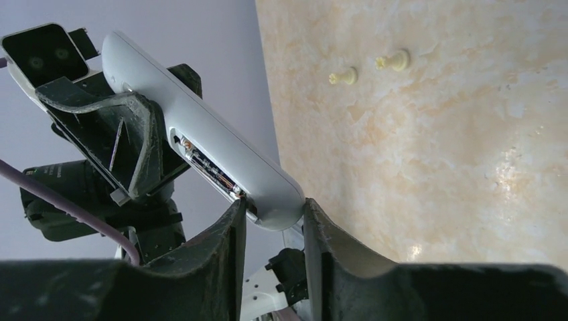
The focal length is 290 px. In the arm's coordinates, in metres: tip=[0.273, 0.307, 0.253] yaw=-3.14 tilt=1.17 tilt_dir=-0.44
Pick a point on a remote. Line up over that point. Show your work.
Remote: at (194, 128)
Where the gripper would land: (535, 134)
Gap right in the image ≈ -0.022 m
Gap up in the image ≈ 0.038 m
Image right, in the arm's axes = (cos(yaw), sin(yaw)) = (cos(-3.14), sin(-3.14)) = (-1.000, -0.002)
Image up, in the arm's axes = (-sin(yaw), cos(yaw)) = (0.002, -1.000)
Move = gap right × image right + gap up × image up = -0.022 × (-1.000, -0.002) + 0.038 × (0.002, -1.000) = (0.022, -0.038) m
Goal = tip + move = (0.273, 0.307) + (0.022, -0.038) = (0.295, 0.269) m
Distance to move = √(0.022² + (-0.038)²) = 0.044 m
Lined up already (within 0.02 m)? 0.044 ≥ 0.02, so no
